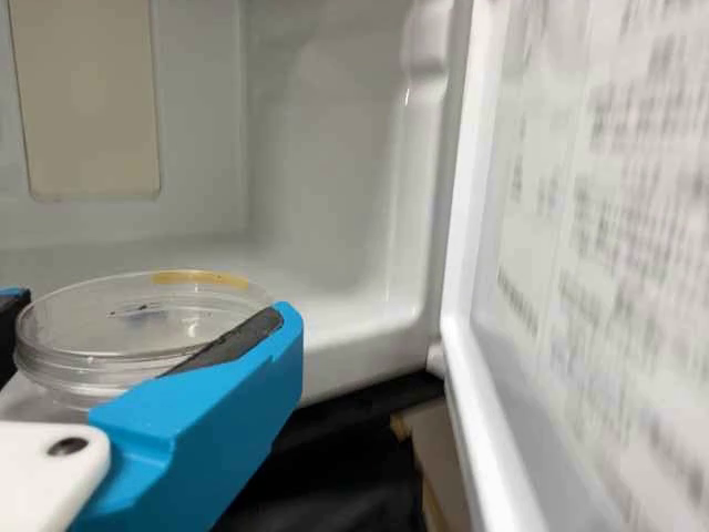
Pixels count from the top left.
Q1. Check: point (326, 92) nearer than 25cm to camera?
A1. no

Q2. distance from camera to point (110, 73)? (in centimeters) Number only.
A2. 36.1

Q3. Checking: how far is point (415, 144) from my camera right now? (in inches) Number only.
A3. 10.9

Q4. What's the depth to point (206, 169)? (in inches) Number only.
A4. 16.4

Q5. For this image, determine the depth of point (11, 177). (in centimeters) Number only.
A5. 35.4

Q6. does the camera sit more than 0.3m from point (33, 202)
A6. yes

